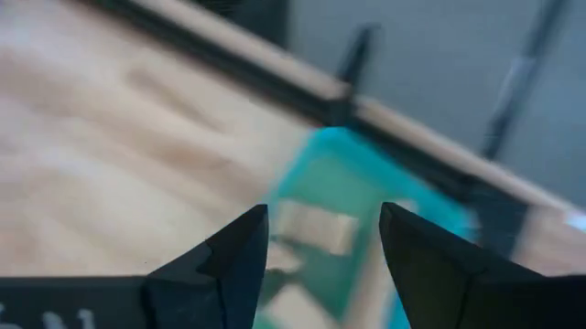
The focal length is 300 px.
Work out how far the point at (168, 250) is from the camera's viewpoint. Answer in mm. 252 millimetres
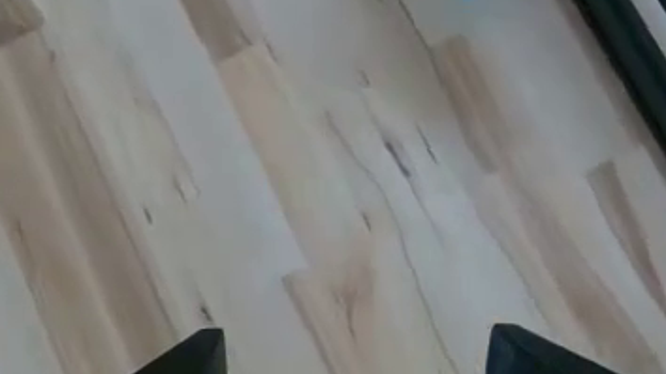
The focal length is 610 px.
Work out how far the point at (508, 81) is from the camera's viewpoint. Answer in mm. 405 millimetres
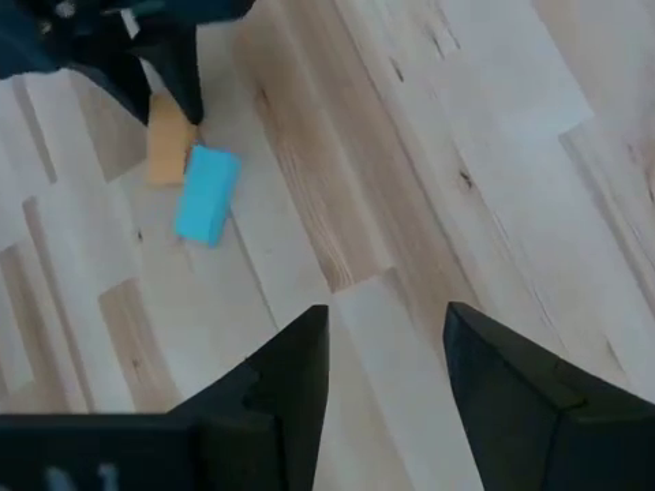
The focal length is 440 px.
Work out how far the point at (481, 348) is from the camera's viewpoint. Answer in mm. 79 millimetres
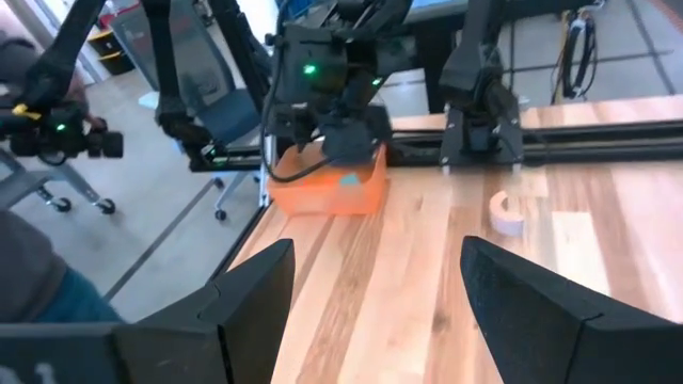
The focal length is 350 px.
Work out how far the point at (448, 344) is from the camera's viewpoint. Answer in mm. 363 millimetres
